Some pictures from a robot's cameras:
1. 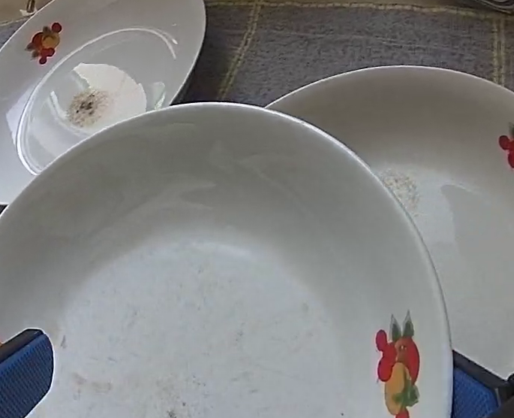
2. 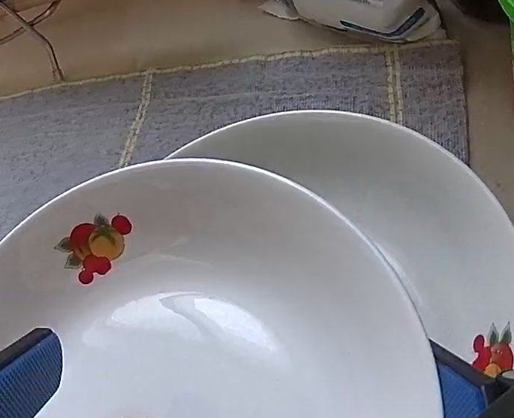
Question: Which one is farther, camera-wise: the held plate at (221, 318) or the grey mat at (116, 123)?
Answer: grey mat

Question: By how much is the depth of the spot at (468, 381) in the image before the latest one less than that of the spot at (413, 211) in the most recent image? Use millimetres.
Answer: 96

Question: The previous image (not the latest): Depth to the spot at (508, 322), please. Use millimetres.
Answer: 191

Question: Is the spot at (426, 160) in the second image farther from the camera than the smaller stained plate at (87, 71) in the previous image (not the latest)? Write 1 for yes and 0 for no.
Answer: 0

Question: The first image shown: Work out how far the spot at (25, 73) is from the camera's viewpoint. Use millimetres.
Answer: 367

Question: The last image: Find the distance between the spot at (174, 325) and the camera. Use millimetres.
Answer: 167

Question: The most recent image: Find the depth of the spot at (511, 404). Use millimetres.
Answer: 80

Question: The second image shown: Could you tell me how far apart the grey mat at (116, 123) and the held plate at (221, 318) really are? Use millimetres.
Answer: 191

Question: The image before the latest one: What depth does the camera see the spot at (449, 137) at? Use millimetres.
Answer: 227

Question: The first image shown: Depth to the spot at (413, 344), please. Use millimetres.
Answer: 122

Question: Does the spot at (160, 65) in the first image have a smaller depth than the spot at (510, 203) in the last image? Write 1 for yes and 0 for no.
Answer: 0

